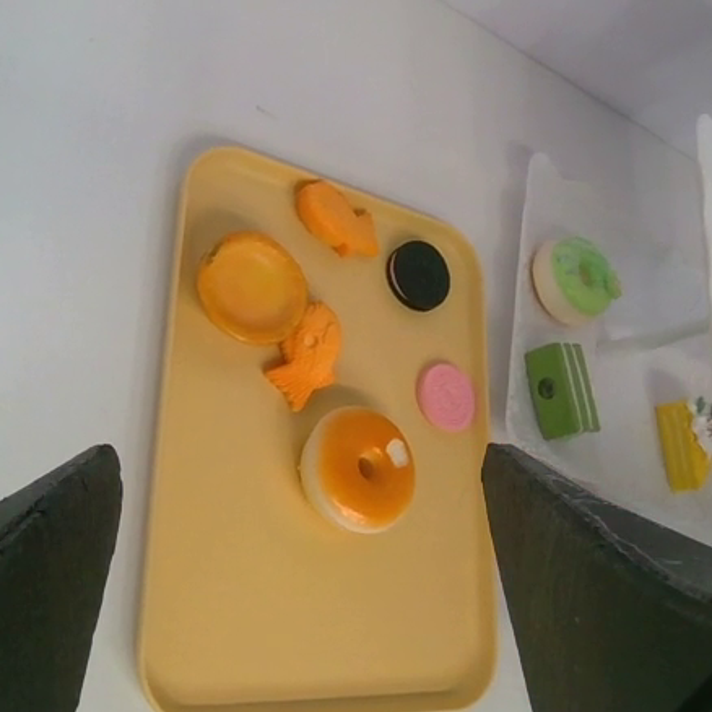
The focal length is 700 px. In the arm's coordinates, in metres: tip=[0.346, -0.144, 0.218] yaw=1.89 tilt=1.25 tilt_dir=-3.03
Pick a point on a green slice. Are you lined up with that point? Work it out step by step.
Green slice: at (561, 389)
Spot straight below the gripper: (63, 532)
Error right in the image ≈ 0.318 m
Error up in the image ≈ 0.110 m
Image right, in the arm's axes = (cos(yaw), sin(yaw)) = (cos(1.89), sin(1.89)) = (-0.314, 0.949)
Image up, in the arm's axes = (-sin(yaw), cos(yaw)) = (-0.949, -0.314)
Move = error right × image right + error up × image up = 0.318 × (-0.314, 0.949) + 0.110 × (-0.949, -0.314) = (-0.204, 0.267) m
New position = tip + move = (0.346, -0.144) + (-0.204, 0.267) = (0.142, 0.123) m
Distance to move = √((-0.204)² + 0.267²) = 0.336 m
Lined up (within 0.02 m)? 0.336 ≥ 0.02, so no
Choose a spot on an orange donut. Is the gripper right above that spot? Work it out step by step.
Orange donut: at (358, 467)
Spot straight below the gripper: (63, 532)
Error right in the image ≈ 0.143 m
Error up in the image ≈ 0.039 m
Image right, in the arm's axes = (cos(yaw), sin(yaw)) = (cos(1.89), sin(1.89)) = (-0.314, 0.949)
Image up, in the arm's axes = (-sin(yaw), cos(yaw)) = (-0.949, -0.314)
Move = error right × image right + error up × image up = 0.143 × (-0.314, 0.949) + 0.039 × (-0.949, -0.314) = (-0.082, 0.123) m
New position = tip + move = (0.346, -0.144) + (-0.082, 0.123) = (0.264, -0.021) m
Distance to move = √((-0.082)² + 0.123²) = 0.148 m
Lined up (within 0.02 m)? 0.148 ≥ 0.02, so no
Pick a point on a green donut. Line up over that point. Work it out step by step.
Green donut: at (576, 277)
Spot straight below the gripper: (63, 532)
Error right in the image ≈ 0.344 m
Error up in the image ≈ 0.200 m
Image right, in the arm's axes = (cos(yaw), sin(yaw)) = (cos(1.89), sin(1.89)) = (-0.314, 0.949)
Image up, in the arm's axes = (-sin(yaw), cos(yaw)) = (-0.949, -0.314)
Move = error right × image right + error up × image up = 0.344 × (-0.314, 0.949) + 0.200 × (-0.949, -0.314) = (-0.298, 0.264) m
New position = tip + move = (0.346, -0.144) + (-0.298, 0.264) = (0.048, 0.120) m
Distance to move = √((-0.298)² + 0.264²) = 0.398 m
Lined up before moving (within 0.02 m)? 0.398 ≥ 0.02, so no
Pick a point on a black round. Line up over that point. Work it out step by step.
Black round: at (418, 273)
Spot straight below the gripper: (63, 532)
Error right in the image ≈ 0.205 m
Error up in the image ≈ 0.175 m
Image right, in the arm's axes = (cos(yaw), sin(yaw)) = (cos(1.89), sin(1.89)) = (-0.314, 0.949)
Image up, in the arm's axes = (-sin(yaw), cos(yaw)) = (-0.949, -0.314)
Move = error right × image right + error up × image up = 0.205 × (-0.314, 0.949) + 0.175 × (-0.949, -0.314) = (-0.230, 0.140) m
New position = tip + move = (0.346, -0.144) + (-0.230, 0.140) = (0.116, -0.004) m
Distance to move = √((-0.230)² + 0.140²) = 0.269 m
Lined up before moving (within 0.02 m)? 0.269 ≥ 0.02, so no
